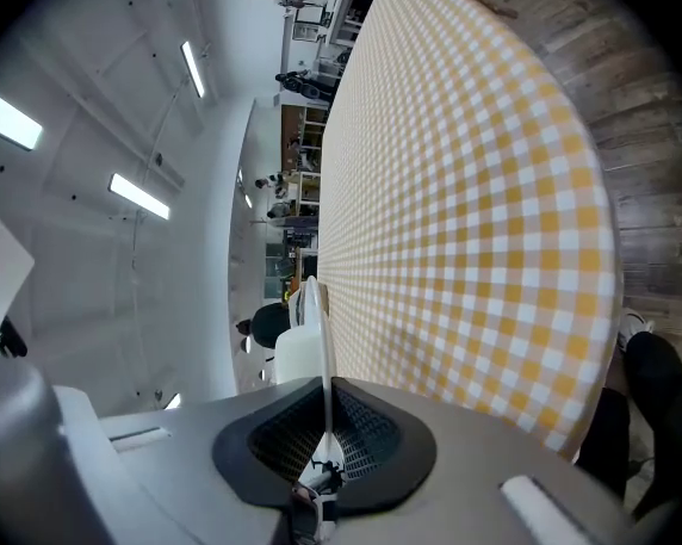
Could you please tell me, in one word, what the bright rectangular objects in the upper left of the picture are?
Lights
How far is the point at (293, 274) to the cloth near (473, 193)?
260 centimeters
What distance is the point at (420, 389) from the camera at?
15 centimeters
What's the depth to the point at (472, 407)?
10 centimeters
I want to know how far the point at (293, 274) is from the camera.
259 centimeters
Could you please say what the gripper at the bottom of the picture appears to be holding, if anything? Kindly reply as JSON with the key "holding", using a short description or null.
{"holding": "a thin-edged white object"}
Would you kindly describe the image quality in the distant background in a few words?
Somewhat blurry, with little fine detail
